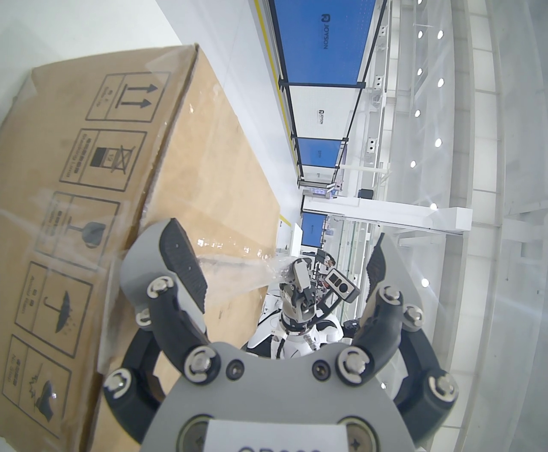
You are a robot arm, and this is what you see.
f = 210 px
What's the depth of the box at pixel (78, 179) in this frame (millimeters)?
100
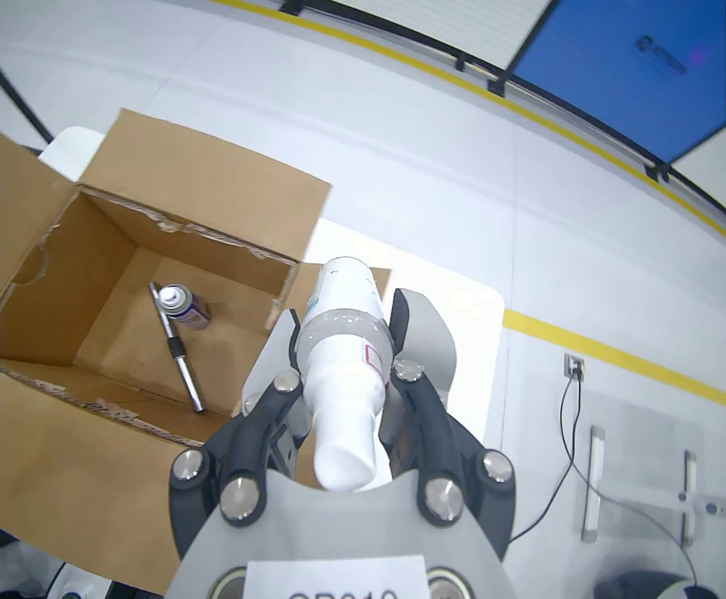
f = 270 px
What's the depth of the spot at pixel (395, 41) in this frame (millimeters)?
1803
